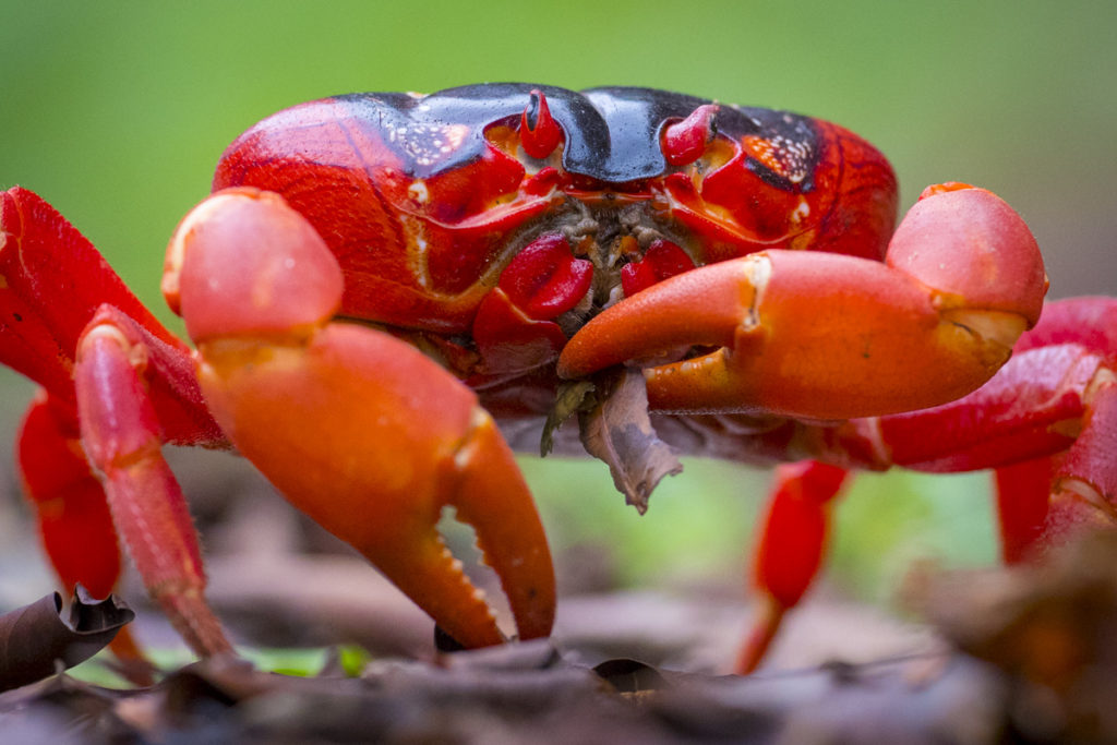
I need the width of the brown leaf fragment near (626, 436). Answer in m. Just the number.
0.009
